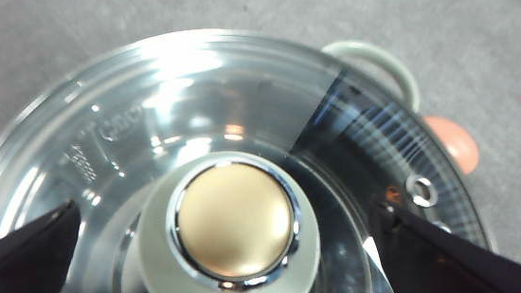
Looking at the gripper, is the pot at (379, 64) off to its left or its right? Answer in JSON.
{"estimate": "right"}
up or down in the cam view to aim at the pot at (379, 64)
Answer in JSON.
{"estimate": "up"}
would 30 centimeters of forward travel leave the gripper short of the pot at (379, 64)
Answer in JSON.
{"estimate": false}
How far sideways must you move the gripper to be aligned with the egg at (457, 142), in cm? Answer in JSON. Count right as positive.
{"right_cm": 18}
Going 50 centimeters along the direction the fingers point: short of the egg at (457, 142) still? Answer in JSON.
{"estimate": false}
